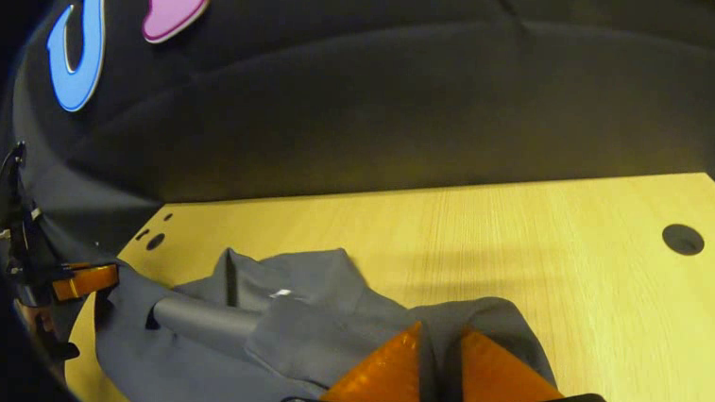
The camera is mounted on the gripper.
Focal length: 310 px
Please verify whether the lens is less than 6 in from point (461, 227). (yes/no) No
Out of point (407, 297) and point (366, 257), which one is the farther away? Point (366, 257)
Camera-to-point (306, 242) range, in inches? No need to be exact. 15 in
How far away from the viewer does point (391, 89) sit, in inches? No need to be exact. 10 in
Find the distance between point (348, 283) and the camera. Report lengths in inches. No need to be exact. 11 in
